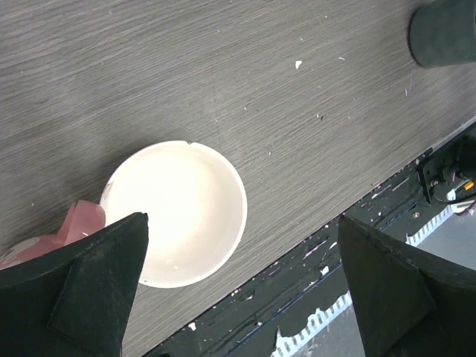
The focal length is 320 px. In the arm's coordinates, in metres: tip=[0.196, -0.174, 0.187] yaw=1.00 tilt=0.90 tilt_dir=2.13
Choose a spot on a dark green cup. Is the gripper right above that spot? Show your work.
Dark green cup: at (463, 30)
Where the gripper would land: (163, 187)
Gap right in the picture: about 0.327 m
Gap up in the picture: about 0.170 m
Picture right, in the arm's axes = (cos(yaw), sin(yaw)) = (cos(1.00), sin(1.00)) = (0.540, 0.841)
Picture up, in the arm's axes = (-sin(yaw), cos(yaw)) = (-0.841, 0.540)
Move = gap right * picture right + gap up * picture up = 0.327 * (0.540, 0.841) + 0.170 * (-0.841, 0.540) = (0.034, 0.367) m
Target = tip + move = (0.196, -0.174) + (0.034, 0.367) = (0.230, 0.193) m
Distance to move = sqrt(0.034^2 + 0.367^2) = 0.369 m
Lined up (within 0.02 m)? 0.369 >= 0.02, so no
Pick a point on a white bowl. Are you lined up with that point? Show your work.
White bowl: at (176, 182)
Where the gripper would land: (163, 187)
Gap right in the picture: about 0.012 m
Gap up in the picture: about 0.004 m
Picture right, in the arm's axes = (cos(yaw), sin(yaw)) = (cos(1.00), sin(1.00)) = (0.540, 0.841)
Picture up, in the arm's axes = (-sin(yaw), cos(yaw)) = (-0.841, 0.540)
Move = gap right * picture right + gap up * picture up = 0.012 * (0.540, 0.841) + 0.004 * (-0.841, 0.540) = (0.003, 0.012) m
Target = tip + move = (0.196, -0.174) + (0.003, 0.012) = (0.199, -0.162) m
Distance to move = sqrt(0.003^2 + 0.012^2) = 0.012 m
Lined up (within 0.02 m)? 0.012 < 0.02, so yes
